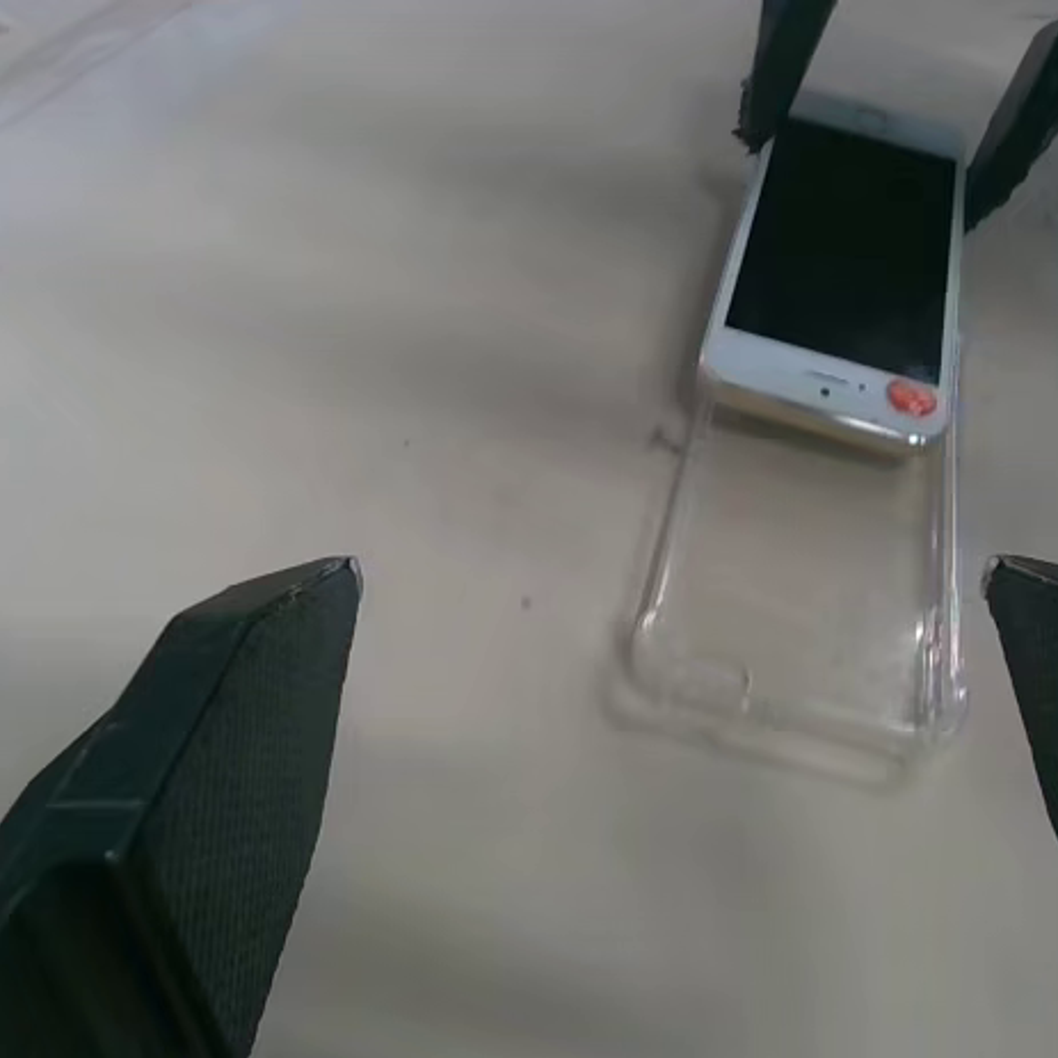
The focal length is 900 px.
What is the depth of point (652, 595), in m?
0.174
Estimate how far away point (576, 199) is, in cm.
24.7
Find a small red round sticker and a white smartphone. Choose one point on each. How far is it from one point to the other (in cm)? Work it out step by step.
Small red round sticker: at (917, 401), depth ≈ 19.5 cm
White smartphone: at (830, 337), depth ≈ 20.3 cm
Gap across the image ≈ 2.3 cm
Depth gap = 20.3 − 19.5 = 0.8 cm
Straight-line distance = √(gap across the image² + depth gap²) = √(2.3² + 0.8²) = 2.4 cm
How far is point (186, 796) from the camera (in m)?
0.061
